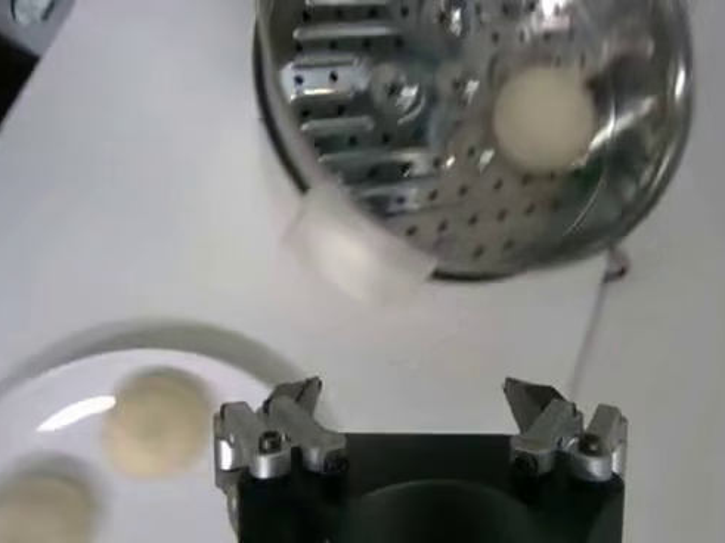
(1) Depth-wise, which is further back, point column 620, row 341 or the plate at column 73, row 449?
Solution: point column 620, row 341
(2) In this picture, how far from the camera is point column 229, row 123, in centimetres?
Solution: 46.2 centimetres
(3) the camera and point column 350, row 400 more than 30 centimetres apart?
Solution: yep
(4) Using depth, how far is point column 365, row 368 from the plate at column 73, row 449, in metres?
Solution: 0.249 metres
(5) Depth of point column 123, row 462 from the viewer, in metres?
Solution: 0.409 metres
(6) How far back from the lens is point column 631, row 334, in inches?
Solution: 20.4 inches
